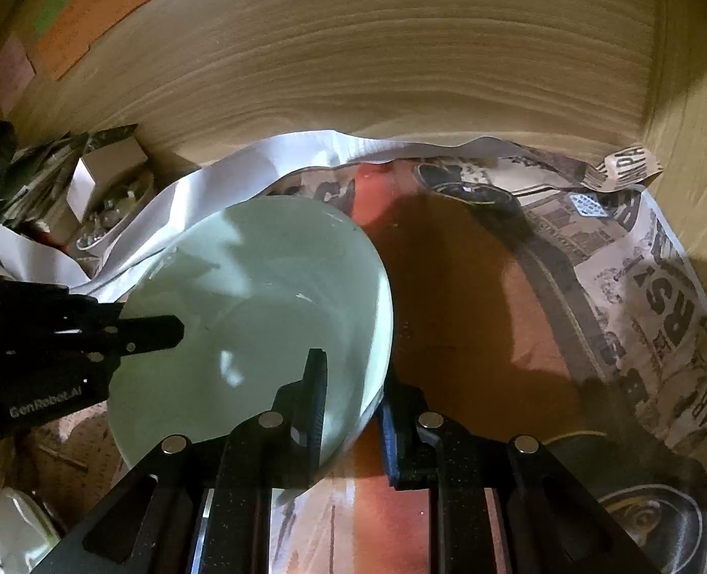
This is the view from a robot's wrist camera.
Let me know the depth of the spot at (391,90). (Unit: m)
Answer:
It's 0.178 m away.
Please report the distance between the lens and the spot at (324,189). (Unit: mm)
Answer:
Roughly 237 mm.
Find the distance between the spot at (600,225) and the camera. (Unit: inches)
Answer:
The camera is 6.7 in from the spot at (600,225).
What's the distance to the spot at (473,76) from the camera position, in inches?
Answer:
6.2 in or so.
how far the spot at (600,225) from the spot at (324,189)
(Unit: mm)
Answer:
My estimate is 213 mm.
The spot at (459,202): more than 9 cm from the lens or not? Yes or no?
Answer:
yes
